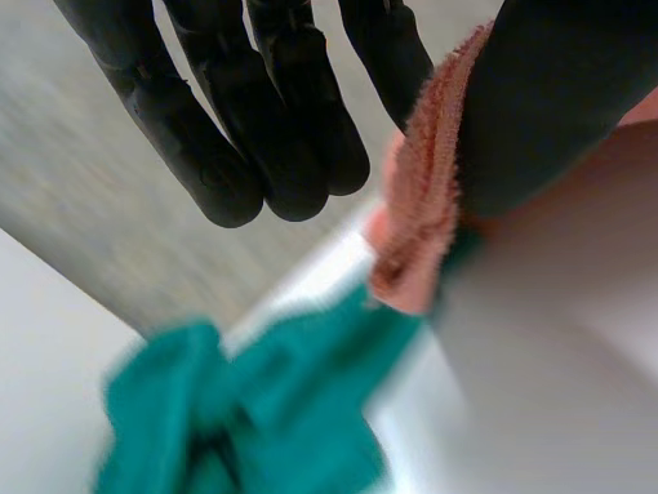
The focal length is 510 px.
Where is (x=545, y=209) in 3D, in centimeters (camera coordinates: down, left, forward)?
(-2.2, -12.8, 29.4)

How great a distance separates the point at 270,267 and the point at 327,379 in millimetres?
329

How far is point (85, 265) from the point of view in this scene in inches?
22.83

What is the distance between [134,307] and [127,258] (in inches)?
2.45

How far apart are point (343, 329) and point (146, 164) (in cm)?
34.7

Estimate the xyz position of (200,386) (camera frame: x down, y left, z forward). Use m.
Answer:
(0.087, 0.080, 0.325)

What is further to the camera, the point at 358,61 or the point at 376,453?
the point at 358,61

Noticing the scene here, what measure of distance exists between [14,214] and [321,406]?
0.445 m

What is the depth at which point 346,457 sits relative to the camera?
0.259 meters

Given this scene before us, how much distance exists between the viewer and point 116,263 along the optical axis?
1.913 ft

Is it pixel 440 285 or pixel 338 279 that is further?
pixel 338 279

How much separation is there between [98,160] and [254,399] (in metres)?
0.362

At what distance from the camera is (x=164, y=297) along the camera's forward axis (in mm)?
605

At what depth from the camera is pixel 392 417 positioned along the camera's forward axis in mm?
269

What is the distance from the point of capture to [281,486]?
27.3 centimetres

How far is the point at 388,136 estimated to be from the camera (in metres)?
0.558

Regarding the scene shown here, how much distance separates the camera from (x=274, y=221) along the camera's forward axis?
22.94 inches

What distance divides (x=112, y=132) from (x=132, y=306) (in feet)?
0.666

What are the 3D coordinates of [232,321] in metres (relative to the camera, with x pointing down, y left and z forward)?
(0.091, 0.116, 0.626)

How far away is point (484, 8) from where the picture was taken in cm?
52.3

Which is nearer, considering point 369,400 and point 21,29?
point 369,400
